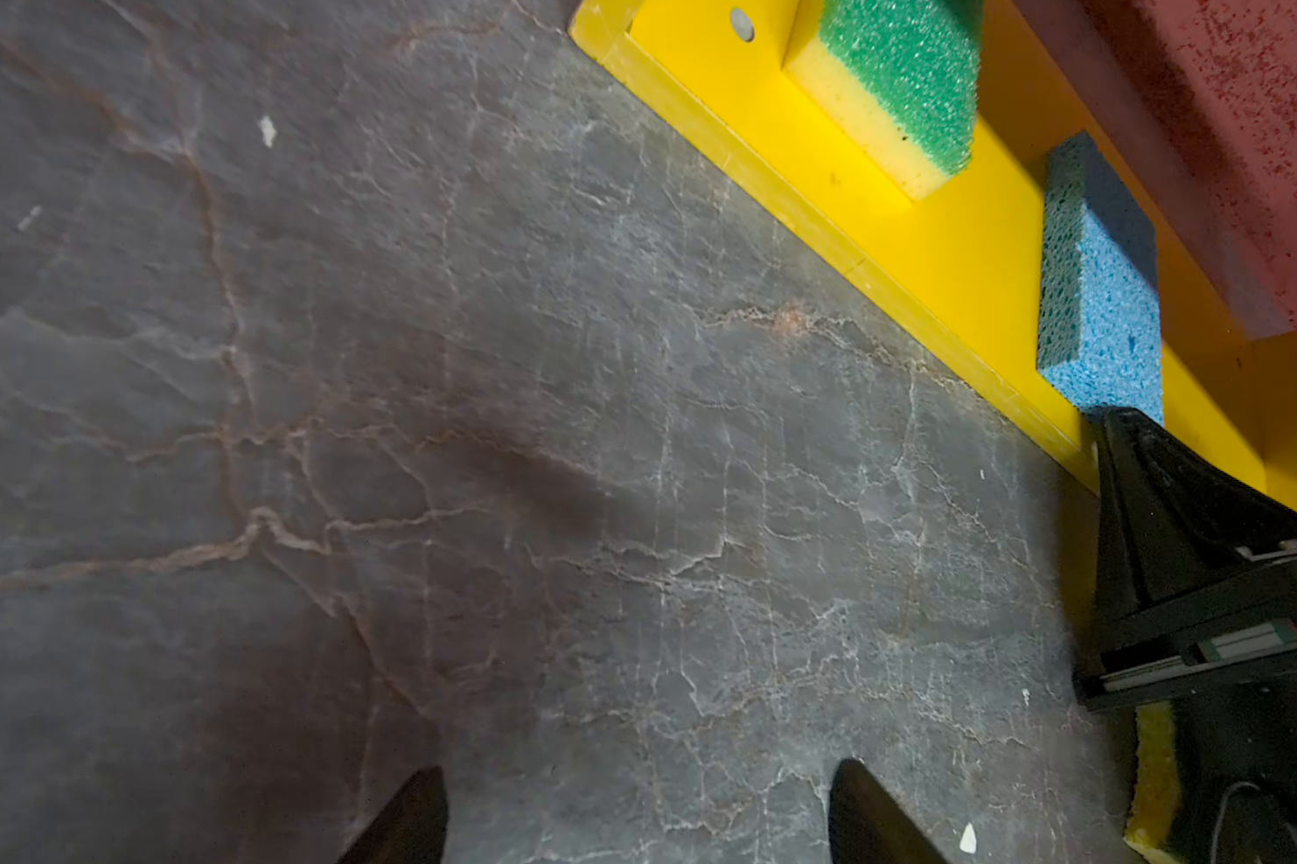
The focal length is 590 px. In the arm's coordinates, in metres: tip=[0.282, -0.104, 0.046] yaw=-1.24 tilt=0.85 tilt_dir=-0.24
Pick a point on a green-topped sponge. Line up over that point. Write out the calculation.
Green-topped sponge: pixel (905, 50)
Spot straight below the gripper: (539, 754)
Offset right in the picture ≈ 0.103 m
Offset up in the picture ≈ 0.188 m
Picture right, in the arm's axes = (cos(yaw), sin(yaw)) = (cos(-1.24), sin(-1.24)) = (0.325, -0.946)
Picture up, in the arm's axes = (-sin(yaw), cos(yaw)) = (0.946, 0.325)
Move = offset right · picture right + offset up · picture up = 0.103 · (0.325, -0.946) + 0.188 · (0.946, 0.325) = (0.211, -0.036) m
Goal = tip + move = (0.282, -0.104) + (0.211, -0.036) = (0.493, -0.140) m
Distance to move = √(0.211² + (-0.036)²) = 0.214 m
Lined up before moving (within 0.02 m)? 0.214 ≥ 0.02, so no
